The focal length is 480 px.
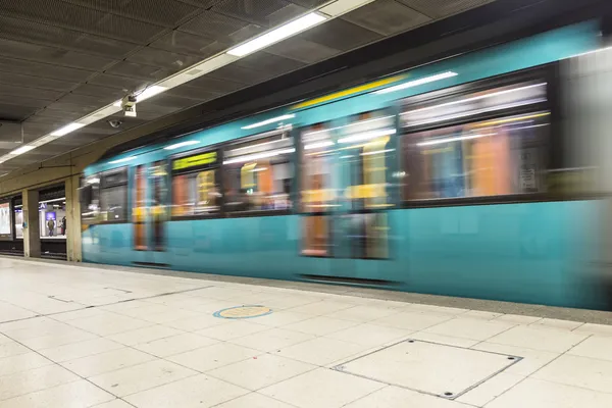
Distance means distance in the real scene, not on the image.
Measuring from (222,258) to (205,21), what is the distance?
154 inches

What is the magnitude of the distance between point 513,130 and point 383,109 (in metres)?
1.60

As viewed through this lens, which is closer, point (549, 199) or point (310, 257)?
point (549, 199)

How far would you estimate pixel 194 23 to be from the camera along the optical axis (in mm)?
5828

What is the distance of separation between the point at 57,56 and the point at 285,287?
460cm

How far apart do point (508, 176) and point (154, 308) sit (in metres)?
4.30

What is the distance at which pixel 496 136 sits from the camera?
4672 millimetres

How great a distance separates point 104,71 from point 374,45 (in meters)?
4.46

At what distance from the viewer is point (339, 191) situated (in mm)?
6242

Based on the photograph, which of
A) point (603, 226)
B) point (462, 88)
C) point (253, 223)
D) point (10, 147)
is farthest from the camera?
point (10, 147)

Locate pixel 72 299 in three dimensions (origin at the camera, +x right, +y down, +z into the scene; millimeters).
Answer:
(-3356, 1373, 6863)

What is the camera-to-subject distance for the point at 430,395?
2.80m

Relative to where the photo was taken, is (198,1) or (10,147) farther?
(10,147)

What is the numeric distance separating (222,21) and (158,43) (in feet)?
3.83

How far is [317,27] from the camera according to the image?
6.42 meters

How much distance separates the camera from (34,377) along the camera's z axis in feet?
11.2

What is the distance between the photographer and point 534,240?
4.41 meters

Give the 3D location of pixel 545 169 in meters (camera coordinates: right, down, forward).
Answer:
(2.18, -0.31, 4.34)

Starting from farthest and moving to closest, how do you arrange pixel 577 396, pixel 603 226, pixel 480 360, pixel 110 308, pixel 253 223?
pixel 253 223 > pixel 110 308 > pixel 603 226 > pixel 480 360 > pixel 577 396

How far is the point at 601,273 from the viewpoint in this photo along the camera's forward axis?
4.07 metres

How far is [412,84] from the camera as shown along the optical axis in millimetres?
5352

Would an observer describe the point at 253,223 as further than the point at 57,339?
Yes

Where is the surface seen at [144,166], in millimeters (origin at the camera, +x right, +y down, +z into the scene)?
(-3463, -798, 10211)
